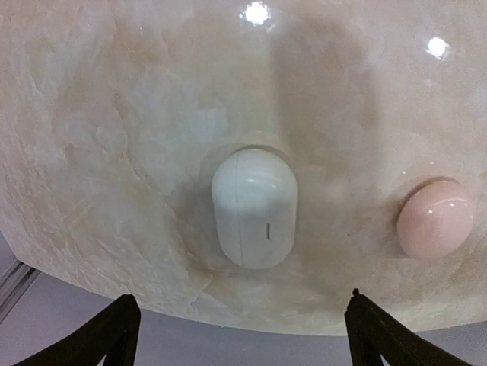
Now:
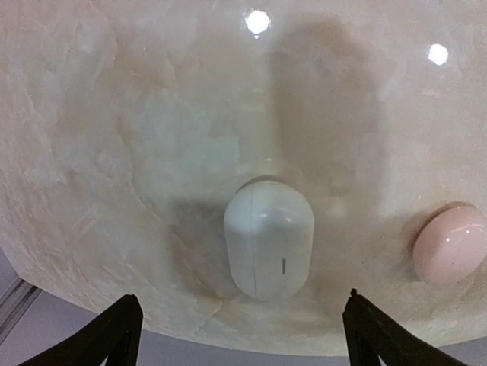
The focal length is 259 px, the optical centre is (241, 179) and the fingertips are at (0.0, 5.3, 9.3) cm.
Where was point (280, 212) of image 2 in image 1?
[265, 178]
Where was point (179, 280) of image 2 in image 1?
[171, 252]
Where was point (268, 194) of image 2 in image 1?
[254, 161]
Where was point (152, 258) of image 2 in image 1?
[145, 231]
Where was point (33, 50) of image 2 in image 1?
[37, 32]
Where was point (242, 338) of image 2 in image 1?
[232, 315]
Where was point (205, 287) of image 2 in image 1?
[195, 259]
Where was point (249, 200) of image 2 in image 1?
[236, 167]
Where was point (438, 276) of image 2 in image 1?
[424, 252]
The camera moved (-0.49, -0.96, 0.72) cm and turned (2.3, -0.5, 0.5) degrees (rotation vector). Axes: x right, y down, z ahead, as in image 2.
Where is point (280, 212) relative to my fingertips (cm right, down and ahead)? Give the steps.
Same point in image 1: (265, 178)
Lens distortion: small
Corrected for the turn = (265, 178) rotated by (-2.3, 0.5, -0.5) degrees = (267, 188)
Shift in y = 188 - 212 = -24 px
Pixels from centre = 188 - 179 = 9 px
Depth = (focal length * move down - pixels from centre * move ahead) / shift = (259 * (-0.96) - 9 * 0.72) / (-24) = (-248.64 - 6.48) / (-24) = -255.12 / (-24) = 10.6 cm
Right of the camera = (x - centre x) * depth / focal length = (280 - 241) * 10.6 / 259 = 1.6 cm
Down from the camera = (y - centre y) * depth / focal length = (212 - 179) * 10.6 / 259 = 1.4 cm
From the fingertips = (right, down, depth) - fingertips = (1.6, 1.4, 10.6) - (0.0, 5.3, 9.3) = (1.6, -3.9, 1.3) cm
Between the fingers? no
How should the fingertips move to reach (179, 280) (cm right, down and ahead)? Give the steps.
Same point in image 1: (171, 252)
Lens distortion: too large to triangulate
Depth by eye ~ 16.3 cm
Right of the camera ~ -4.2 cm
Down from the camera ~ 6.8 cm
From the fingertips = (right, down, depth) - fingertips = (-4.2, 6.8, 16.3) - (0.0, 5.3, 9.3) = (-4.2, 1.5, 7.0) cm
Between the fingers? no
